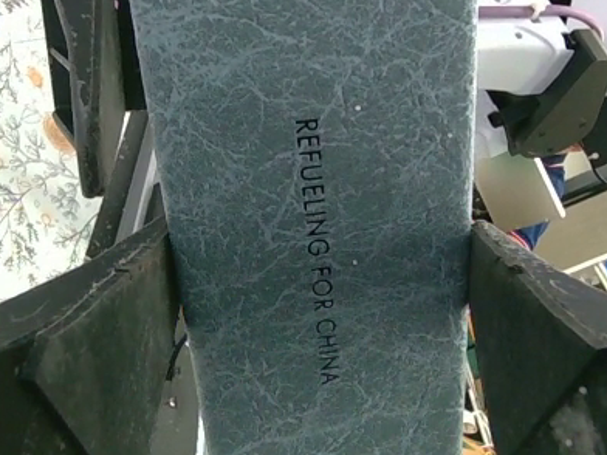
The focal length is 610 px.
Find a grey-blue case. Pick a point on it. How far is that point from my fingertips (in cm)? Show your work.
Where the fingertips would meet: pixel (321, 232), depth ≈ 14.9 cm
Grey-blue case: pixel (304, 2), depth ≈ 11.4 cm
Forward = object depth - fingertip depth = 11.4 - 14.9 = -3.5 cm
Right of the fingertips ≈ -0.3 cm
Down from the fingertips ≈ -4.8 cm
Distance = sqrt(forward^2 + right^2 + down^2) = sqrt((-3.5)^2 + (-0.3)^2 + (-4.8)^2) = 5.9 cm
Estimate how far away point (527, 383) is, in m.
0.10
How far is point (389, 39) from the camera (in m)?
0.12
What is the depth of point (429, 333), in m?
0.14
